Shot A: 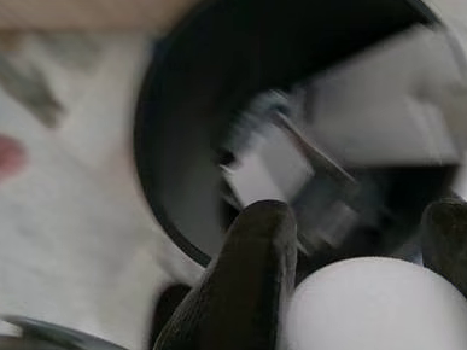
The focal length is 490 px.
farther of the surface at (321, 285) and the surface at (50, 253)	The surface at (50, 253).
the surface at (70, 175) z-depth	76 cm.
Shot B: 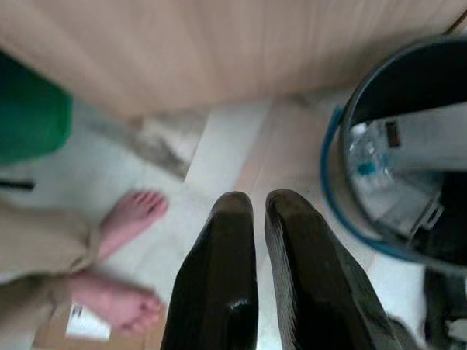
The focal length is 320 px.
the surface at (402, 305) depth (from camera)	61 cm.
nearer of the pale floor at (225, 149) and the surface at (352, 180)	The surface at (352, 180).
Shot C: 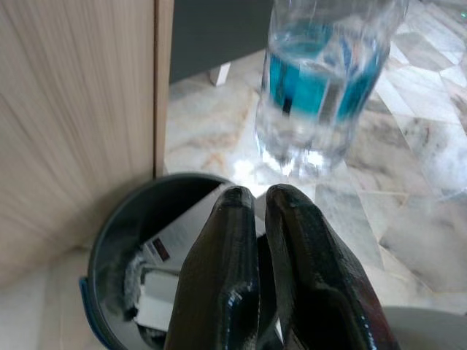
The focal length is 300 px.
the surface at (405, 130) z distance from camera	112 cm.
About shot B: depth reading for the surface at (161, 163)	70 cm.
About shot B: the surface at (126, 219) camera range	66 cm.
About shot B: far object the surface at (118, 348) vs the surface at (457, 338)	The surface at (118, 348).
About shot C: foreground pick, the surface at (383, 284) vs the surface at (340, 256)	The surface at (340, 256).
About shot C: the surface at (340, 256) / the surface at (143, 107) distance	32 cm.
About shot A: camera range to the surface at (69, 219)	75 cm.
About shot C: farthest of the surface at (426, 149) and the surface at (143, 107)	The surface at (426, 149).
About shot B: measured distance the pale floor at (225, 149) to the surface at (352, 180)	36 cm.
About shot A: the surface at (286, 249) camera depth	8 cm.
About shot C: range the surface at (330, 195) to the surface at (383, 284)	28 cm.
